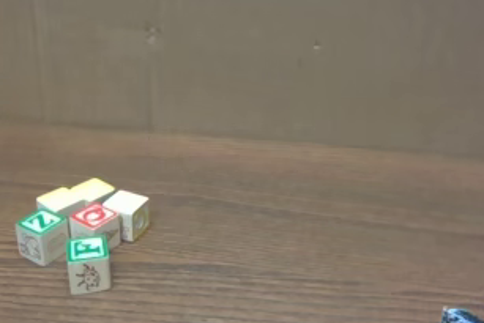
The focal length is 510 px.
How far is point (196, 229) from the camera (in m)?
0.46
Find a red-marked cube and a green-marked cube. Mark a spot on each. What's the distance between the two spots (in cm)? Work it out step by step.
Red-marked cube: at (96, 219), depth: about 41.8 cm
Green-marked cube: at (43, 229), depth: about 40.3 cm
Offset across the image: about 4.0 cm
Depth offset = 41.8 - 40.3 = 1.5 cm
Total distance = sqrt(offset across the image^2 + depth offset^2) = sqrt(4.0^2 + 1.5^2) = 4.3 cm
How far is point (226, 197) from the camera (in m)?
0.51
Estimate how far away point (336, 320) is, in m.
0.35
